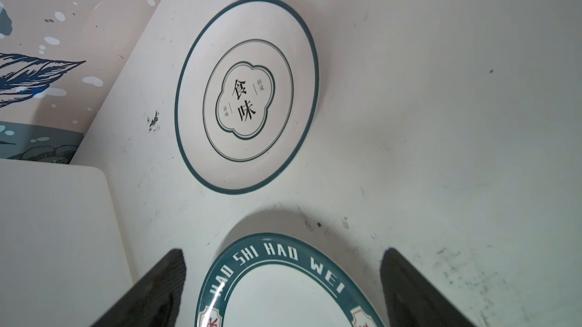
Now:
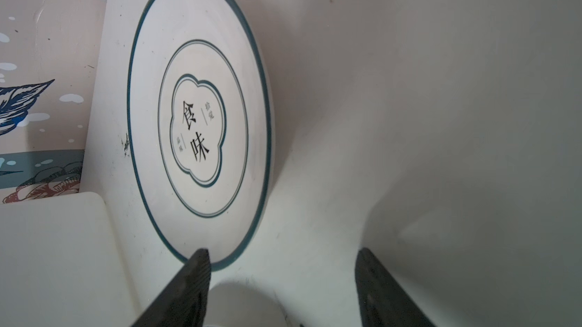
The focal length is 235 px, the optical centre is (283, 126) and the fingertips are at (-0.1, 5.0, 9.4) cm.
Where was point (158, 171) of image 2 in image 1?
[198, 133]
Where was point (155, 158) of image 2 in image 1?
[196, 123]
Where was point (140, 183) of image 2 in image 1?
[180, 141]
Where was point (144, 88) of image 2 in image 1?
[197, 70]
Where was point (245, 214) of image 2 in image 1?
[280, 154]
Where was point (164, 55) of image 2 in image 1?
[222, 48]
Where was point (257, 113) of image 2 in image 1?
[303, 84]
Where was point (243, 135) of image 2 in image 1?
[288, 100]
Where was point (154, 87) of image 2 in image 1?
[206, 70]
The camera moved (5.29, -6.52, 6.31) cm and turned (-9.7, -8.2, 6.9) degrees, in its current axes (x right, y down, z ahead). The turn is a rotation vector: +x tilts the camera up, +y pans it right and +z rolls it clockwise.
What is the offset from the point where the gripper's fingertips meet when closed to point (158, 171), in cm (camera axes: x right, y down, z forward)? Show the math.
Match in image 1: (198, 133)
Lens distortion: small
Corrected for the turn = (198, 133) rotated by (9.7, 8.2, -6.9) degrees = (233, 101)
Disparity in x = 233 - 158 = 75 px
Pixels from centre = 233 - 283 = -50 px
Depth = (focal length * move right - pixels from centre * move ahead) / disparity = (235 * 5.29 - (-50) * 6.31) / 75 = (1243.15 - (-315.5)) / 75 = 1558.65 / 75 = 20.8 cm
Right of the camera ~ -11.1 cm
Down from the camera ~ 3.8 cm
From the fingertips = (right, down, depth) - fingertips = (-11.1, 3.8, 20.8) - (-0.1, 5.0, 9.4) = (-11.0, -1.2, 11.4) cm
Would the fingertips close on that exact spot? no
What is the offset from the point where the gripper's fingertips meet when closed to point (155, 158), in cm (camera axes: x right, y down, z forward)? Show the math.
Match in image 1: (196, 123)
Lens distortion: small
Corrected for the turn = (196, 123) rotated by (9.7, 8.2, -6.9) degrees = (230, 92)
Disparity in x = 230 - 155 = 75 px
Pixels from centre = 230 - 283 = -53 px
Depth = (focal length * move right - pixels from centre * move ahead) / disparity = (235 * 5.29 - (-53) * 6.31) / 75 = (1243.15 - (-334.43)) / 75 = 1577.58 / 75 = 21.0 cm
Right of the camera = (x - centre x) * depth / focal length = (155 - 283) * 21.0 / 235 = -11.4 cm
Down from the camera = (y - centre y) * depth / focal length = (158 - 126) * 21.0 / 235 = 2.9 cm
From the fingertips = (right, down, depth) - fingertips = (-11.4, 2.9, 21.0) - (-0.1, 5.0, 9.4) = (-11.3, -2.1, 11.6) cm
Would the fingertips close on that exact spot? no
